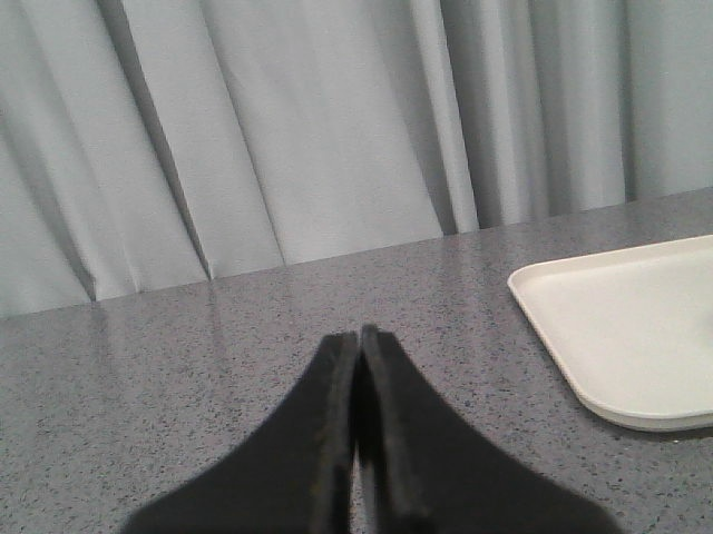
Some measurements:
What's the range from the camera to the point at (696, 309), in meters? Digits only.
0.354
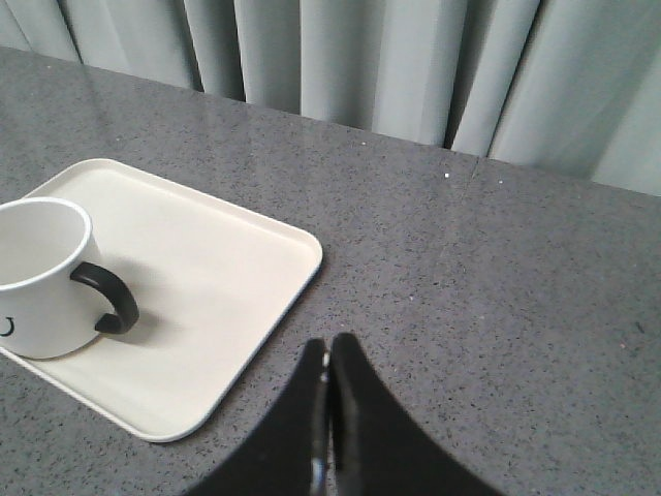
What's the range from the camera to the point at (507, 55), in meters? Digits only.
0.507
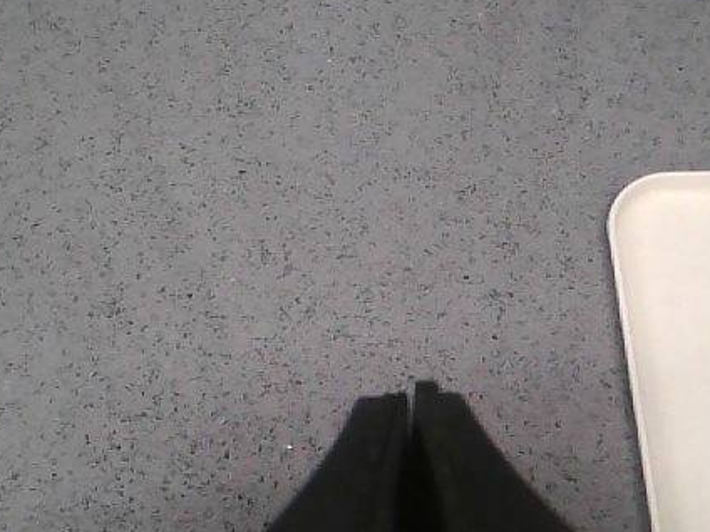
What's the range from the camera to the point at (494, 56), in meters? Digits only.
0.491
